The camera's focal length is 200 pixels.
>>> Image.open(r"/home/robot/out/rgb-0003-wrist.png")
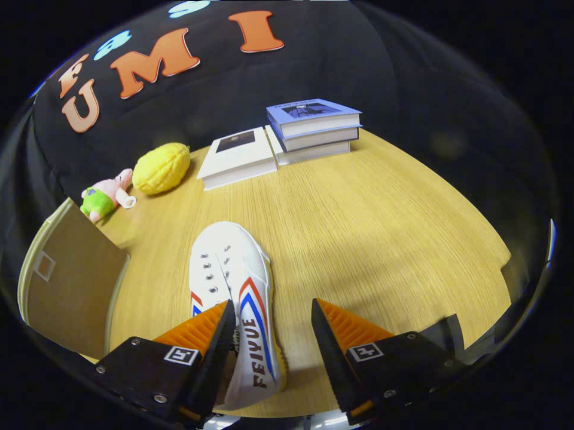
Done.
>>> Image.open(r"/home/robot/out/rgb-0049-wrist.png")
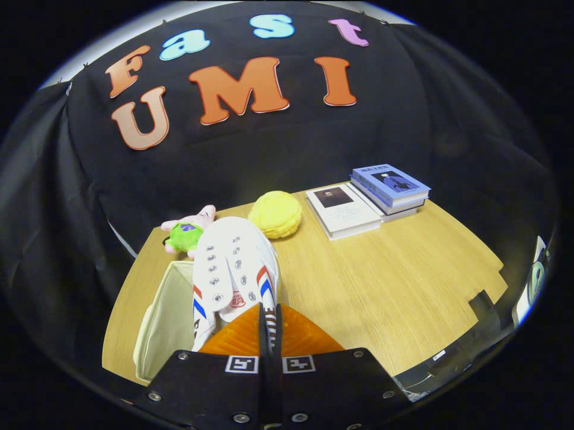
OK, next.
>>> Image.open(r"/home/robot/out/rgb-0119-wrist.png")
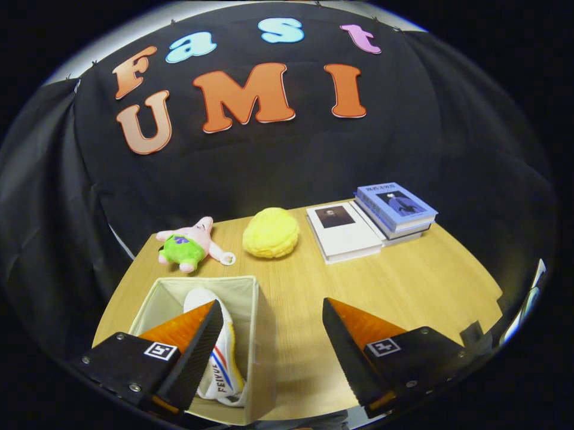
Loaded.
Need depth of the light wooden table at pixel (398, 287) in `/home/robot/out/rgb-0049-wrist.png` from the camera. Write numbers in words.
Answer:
thirty-four centimetres
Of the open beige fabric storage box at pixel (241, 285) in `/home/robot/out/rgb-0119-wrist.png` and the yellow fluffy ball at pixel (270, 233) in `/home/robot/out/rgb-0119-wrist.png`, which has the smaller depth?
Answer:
the open beige fabric storage box
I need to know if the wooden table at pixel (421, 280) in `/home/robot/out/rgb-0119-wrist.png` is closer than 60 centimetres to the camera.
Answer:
yes
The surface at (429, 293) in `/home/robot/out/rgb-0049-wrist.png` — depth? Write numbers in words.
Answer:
thirty centimetres
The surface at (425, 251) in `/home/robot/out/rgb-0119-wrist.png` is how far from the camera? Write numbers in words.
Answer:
forty-six centimetres
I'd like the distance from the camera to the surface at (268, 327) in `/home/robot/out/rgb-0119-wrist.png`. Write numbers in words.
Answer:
twenty-six centimetres
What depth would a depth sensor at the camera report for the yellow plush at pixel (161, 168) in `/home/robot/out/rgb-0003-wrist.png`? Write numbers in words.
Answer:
thirty-seven centimetres
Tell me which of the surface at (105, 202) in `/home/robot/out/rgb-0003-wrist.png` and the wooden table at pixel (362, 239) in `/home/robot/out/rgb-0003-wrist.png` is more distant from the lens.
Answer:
the surface at (105, 202) in `/home/robot/out/rgb-0003-wrist.png`
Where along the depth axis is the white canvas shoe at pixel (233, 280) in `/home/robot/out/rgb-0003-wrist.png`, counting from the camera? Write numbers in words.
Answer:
sixteen centimetres
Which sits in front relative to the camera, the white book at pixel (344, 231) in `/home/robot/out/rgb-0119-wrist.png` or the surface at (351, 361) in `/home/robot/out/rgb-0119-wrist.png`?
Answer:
the surface at (351, 361) in `/home/robot/out/rgb-0119-wrist.png`
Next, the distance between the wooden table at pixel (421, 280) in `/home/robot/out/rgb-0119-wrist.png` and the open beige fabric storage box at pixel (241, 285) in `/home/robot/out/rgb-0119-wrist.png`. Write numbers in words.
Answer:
forty-two centimetres
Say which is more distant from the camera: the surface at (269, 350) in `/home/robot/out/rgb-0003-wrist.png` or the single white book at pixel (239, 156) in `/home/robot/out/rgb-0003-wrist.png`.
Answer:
the single white book at pixel (239, 156) in `/home/robot/out/rgb-0003-wrist.png`
